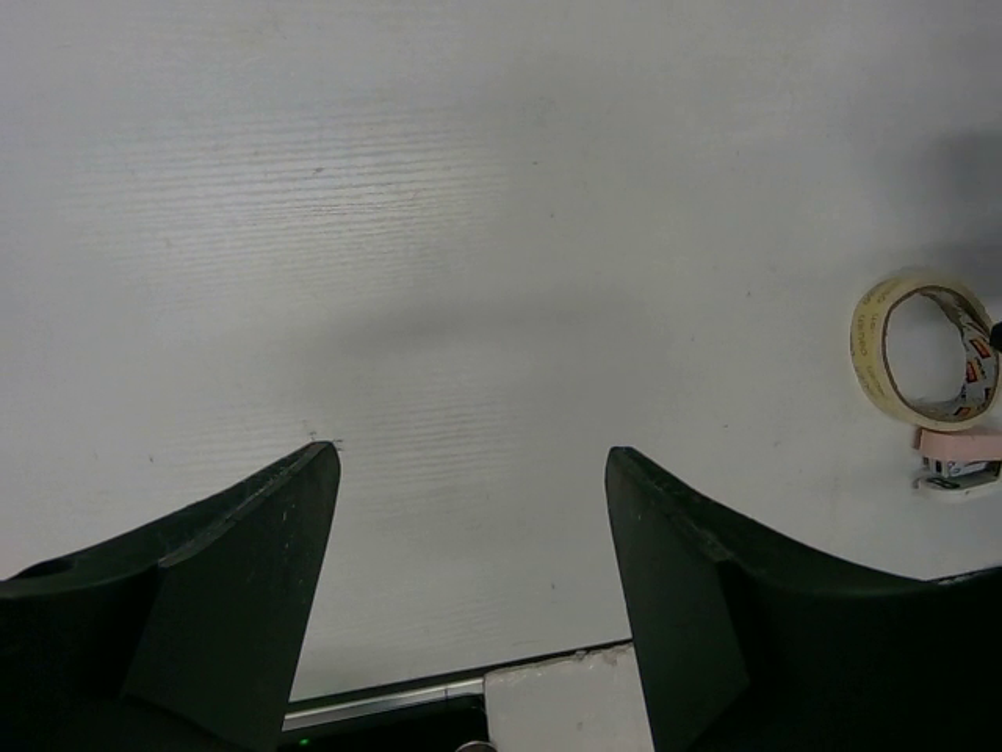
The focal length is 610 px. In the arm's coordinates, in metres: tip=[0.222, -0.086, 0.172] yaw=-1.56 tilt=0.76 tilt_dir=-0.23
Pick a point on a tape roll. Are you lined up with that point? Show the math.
Tape roll: at (958, 414)
Where the gripper would land if it went straight down: (412, 374)
Gap right in the picture ~ 0.321 m
Gap up in the picture ~ -0.028 m
Picture right, in the arm's axes = (cos(yaw), sin(yaw)) = (cos(-1.56), sin(-1.56)) = (0.011, -1.000)
Picture up, in the arm's axes = (-sin(yaw), cos(yaw)) = (1.000, 0.011)
Move = gap right * picture right + gap up * picture up = 0.321 * (0.011, -1.000) + (-0.028) * (1.000, 0.011) = (-0.024, -0.321) m
Goal = tip + move = (0.222, -0.086) + (-0.024, -0.321) = (0.198, -0.407) m
Distance to move = sqrt((-0.024)**2 + (-0.321)**2) = 0.322 m
Lined up (within 0.02 m)? 0.322 >= 0.02, so no
